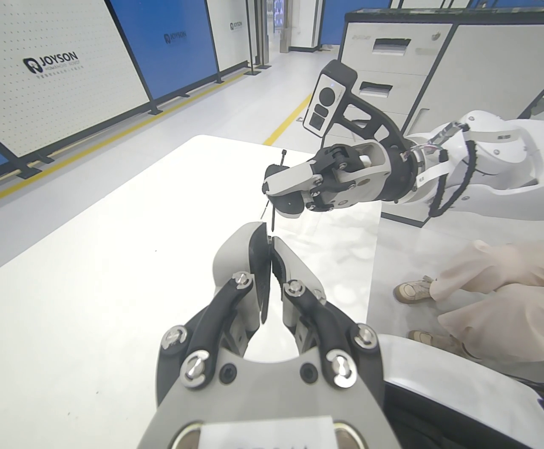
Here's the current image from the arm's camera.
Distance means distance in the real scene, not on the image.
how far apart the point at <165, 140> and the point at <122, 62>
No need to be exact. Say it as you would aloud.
Eighty-two centimetres

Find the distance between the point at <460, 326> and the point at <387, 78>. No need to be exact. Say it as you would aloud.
Ninety-six centimetres

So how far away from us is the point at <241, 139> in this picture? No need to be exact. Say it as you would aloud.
One hundred sixty-seven centimetres

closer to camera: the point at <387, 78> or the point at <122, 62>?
The point at <387, 78>

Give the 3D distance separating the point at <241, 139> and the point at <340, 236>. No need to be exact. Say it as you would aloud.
One hundred sixty-two centimetres

